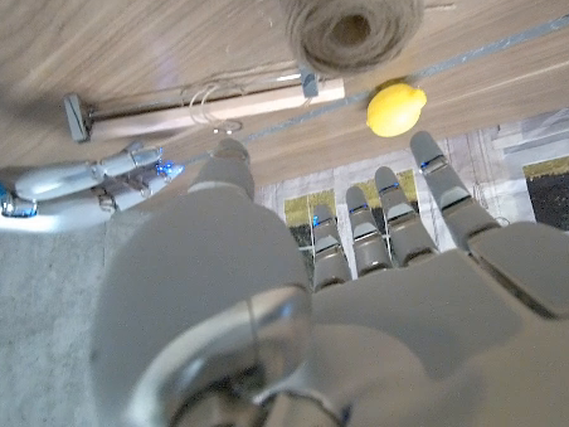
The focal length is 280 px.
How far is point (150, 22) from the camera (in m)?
0.242
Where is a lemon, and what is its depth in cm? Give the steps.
Location: (397, 103)
Endpoints: (373, 99), (415, 120)
Apparent size = sqrt((415 - 373)^2 + (120 - 99)^2) = 47 px
Real size: about 6.2 cm
Depth = focal length * real size / apparent size = 280 * 6.2 / 47 = 36.9 cm
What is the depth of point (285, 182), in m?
0.766
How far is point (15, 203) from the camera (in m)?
0.269
